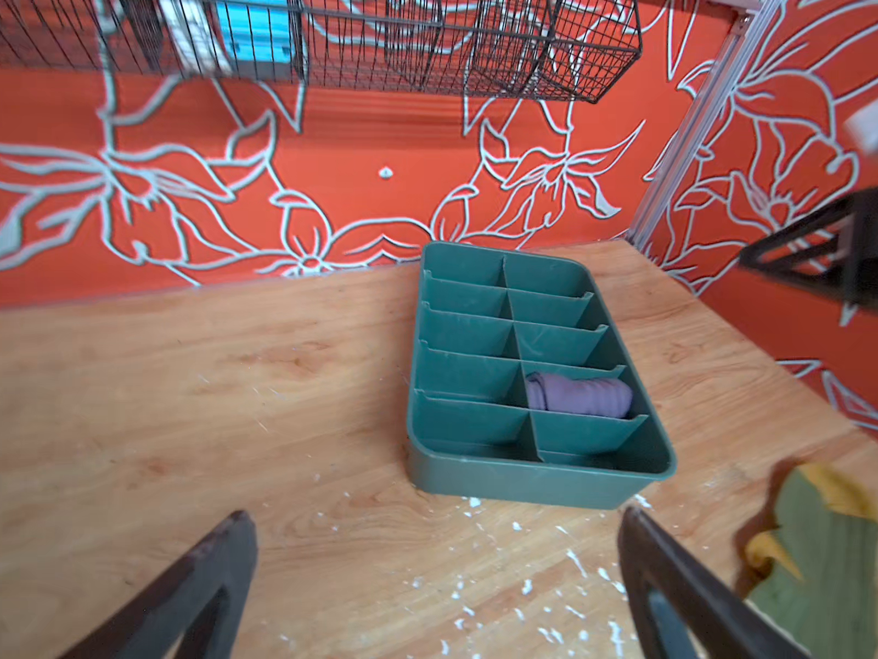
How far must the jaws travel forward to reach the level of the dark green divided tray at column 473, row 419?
21.7cm in the pointing direction.
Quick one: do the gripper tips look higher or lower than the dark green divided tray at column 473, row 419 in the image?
In the image, the gripper tips appear lower than the dark green divided tray at column 473, row 419.
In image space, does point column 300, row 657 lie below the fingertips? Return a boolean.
True.
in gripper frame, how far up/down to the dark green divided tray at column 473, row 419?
It's 15.5cm down.
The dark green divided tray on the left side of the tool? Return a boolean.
False
